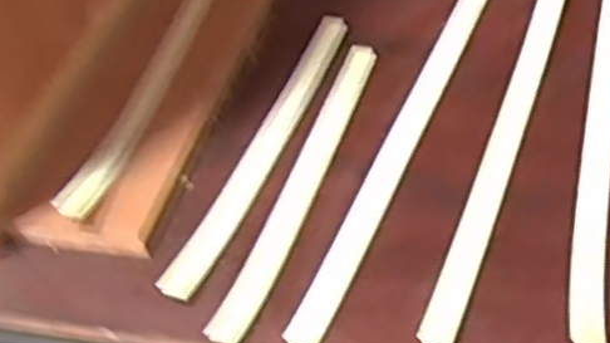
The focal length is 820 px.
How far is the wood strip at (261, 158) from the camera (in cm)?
78.0
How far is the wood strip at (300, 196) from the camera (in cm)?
75.2
